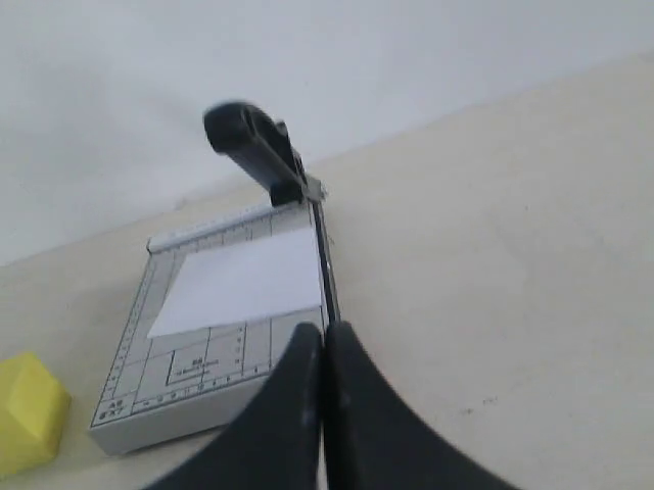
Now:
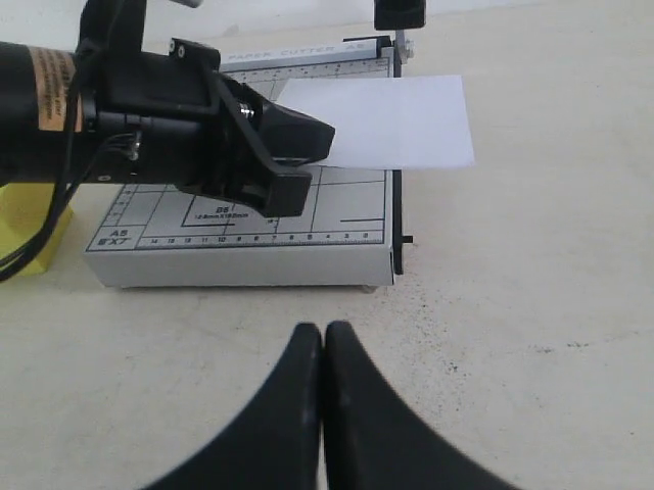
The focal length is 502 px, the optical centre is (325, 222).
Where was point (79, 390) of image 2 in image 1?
out of view
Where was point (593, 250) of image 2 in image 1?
[489, 320]
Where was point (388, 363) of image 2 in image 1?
hidden
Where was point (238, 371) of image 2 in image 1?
out of view
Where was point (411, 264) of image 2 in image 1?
hidden
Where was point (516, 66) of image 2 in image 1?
[410, 185]
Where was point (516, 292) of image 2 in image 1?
[440, 369]
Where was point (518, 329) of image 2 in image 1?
[446, 398]
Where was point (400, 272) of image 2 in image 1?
hidden
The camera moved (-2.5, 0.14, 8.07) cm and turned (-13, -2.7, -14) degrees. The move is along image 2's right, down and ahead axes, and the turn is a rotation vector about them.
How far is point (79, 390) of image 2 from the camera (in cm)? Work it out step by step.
In image 1: out of view, so can't triangulate
Depth ≈ 27.1 cm
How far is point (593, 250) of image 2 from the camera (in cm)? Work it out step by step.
In image 1: (489, 320)
Lens distortion: small
Without the rotation = (489, 320) rotated by (13, 2.7, 14) degrees = (496, 246)
Parallax in x = 496 − 593 = -97 px
Pixels from centre = 496 − 325 = 171 px
Depth = (focal length × move right − pixels from centre × move ahead) ÷ parallax = (502 × (-2.5) − 171 × 8.07) ÷ (-97) = (-1255 − 1379.97) ÷ (-97) = -2634.97 ÷ (-97) = 27.2 cm
